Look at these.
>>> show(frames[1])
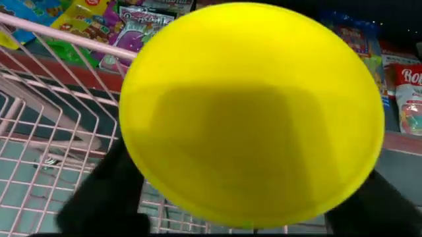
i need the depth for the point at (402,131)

43.4 cm

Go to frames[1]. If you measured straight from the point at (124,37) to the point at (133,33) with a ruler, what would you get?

1.9 cm

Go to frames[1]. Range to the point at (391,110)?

45.4 cm

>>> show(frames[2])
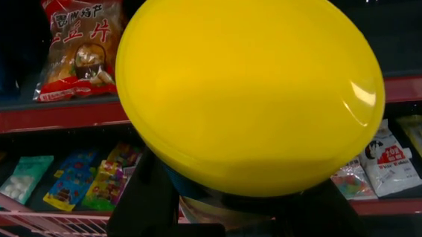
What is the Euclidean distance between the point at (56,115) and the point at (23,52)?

27.7 cm

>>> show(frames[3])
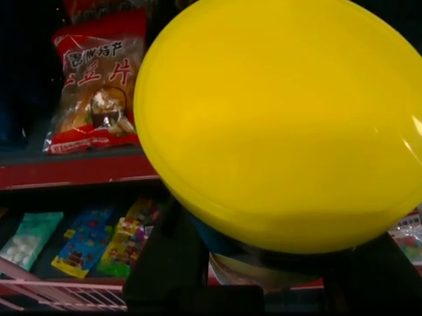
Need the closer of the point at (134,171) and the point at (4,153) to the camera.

the point at (134,171)

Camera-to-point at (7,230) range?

96.0 cm

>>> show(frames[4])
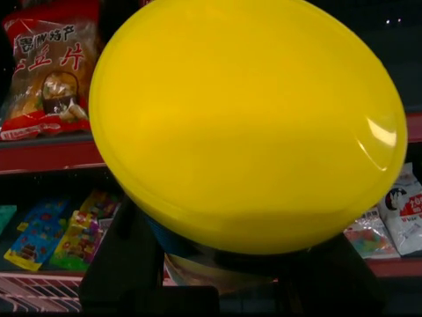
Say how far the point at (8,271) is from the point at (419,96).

96.1 cm

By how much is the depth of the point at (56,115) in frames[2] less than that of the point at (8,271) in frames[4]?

28.2 cm

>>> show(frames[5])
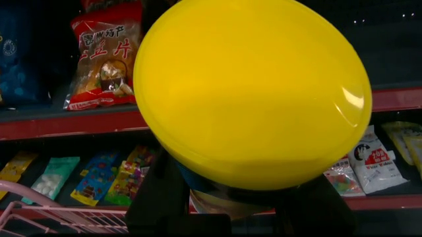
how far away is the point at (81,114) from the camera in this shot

44.7 cm

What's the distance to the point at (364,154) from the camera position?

69.9 cm

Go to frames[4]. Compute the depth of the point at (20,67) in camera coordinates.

45.5 cm

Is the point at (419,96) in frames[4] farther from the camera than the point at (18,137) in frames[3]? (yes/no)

no

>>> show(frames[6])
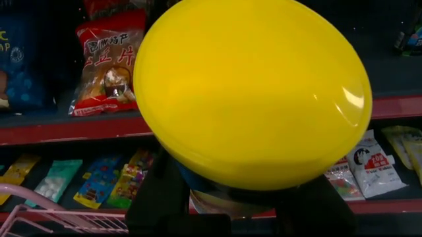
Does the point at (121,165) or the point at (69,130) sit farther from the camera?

the point at (121,165)

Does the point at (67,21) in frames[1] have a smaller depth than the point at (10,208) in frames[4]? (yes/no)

yes

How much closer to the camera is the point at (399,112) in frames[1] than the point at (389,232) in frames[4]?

25.1 cm

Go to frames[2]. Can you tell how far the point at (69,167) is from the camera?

80.2 cm

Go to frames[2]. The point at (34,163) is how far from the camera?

85.9 cm

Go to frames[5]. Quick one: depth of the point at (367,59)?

48.2 cm

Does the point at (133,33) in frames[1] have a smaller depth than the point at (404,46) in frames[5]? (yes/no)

yes

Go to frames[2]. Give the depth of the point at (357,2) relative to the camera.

59.2 cm

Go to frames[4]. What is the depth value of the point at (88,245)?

72.0 cm

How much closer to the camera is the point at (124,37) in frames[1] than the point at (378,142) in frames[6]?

36.0 cm

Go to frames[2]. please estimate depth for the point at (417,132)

76.6 cm

